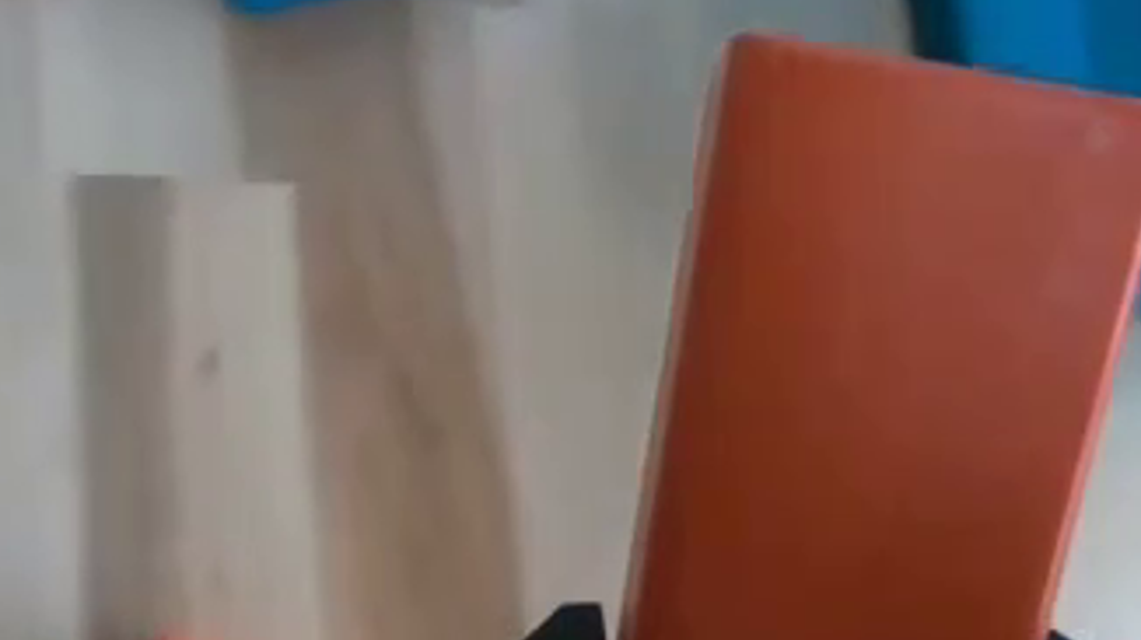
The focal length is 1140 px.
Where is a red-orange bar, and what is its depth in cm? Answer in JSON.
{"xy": [929, 197], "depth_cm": 7.1}
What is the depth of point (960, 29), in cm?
29.8
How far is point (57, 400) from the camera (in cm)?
22.4
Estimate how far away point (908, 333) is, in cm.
7.3
